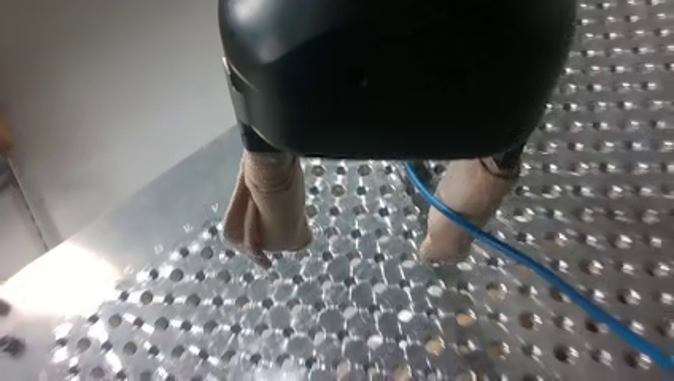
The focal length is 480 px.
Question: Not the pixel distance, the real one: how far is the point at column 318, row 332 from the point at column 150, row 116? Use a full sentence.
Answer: In the real scene, the point at column 318, row 332 and the point at column 150, row 116 are separated by 1.276 meters, point to point.

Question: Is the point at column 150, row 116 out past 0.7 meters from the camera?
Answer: Yep.

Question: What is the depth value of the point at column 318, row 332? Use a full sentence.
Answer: By my estimate, the point at column 318, row 332 is 0.240 meters from the camera.

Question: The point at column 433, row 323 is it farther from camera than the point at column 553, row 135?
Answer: Nope.

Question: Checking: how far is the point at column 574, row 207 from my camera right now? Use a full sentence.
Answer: Along the camera's viewing axis, the point at column 574, row 207 is 0.246 meters out.

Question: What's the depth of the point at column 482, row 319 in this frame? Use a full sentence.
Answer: From the lens, the point at column 482, row 319 is about 0.228 meters away.

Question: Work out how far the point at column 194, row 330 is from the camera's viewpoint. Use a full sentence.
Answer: Along the camera's viewing axis, the point at column 194, row 330 is 0.254 meters out.

